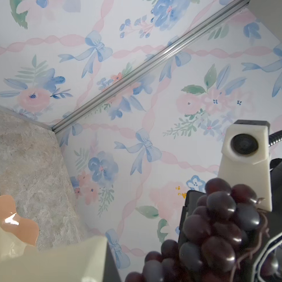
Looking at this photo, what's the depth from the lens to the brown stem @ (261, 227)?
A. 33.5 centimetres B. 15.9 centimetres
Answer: B. 15.9 centimetres
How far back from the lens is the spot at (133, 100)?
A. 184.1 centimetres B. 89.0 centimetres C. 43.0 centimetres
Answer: B. 89.0 centimetres
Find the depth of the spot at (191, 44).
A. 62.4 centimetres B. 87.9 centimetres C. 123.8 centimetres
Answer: B. 87.9 centimetres
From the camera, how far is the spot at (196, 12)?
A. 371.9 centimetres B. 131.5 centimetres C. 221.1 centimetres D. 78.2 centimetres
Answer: D. 78.2 centimetres
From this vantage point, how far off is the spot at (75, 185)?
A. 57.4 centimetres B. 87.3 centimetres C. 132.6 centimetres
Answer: B. 87.3 centimetres
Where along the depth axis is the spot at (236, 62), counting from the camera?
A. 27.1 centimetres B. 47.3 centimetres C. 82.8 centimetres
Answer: C. 82.8 centimetres
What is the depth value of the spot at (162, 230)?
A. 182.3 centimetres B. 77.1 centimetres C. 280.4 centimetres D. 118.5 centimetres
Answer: B. 77.1 centimetres
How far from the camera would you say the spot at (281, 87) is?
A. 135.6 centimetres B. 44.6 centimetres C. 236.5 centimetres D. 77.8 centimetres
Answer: D. 77.8 centimetres
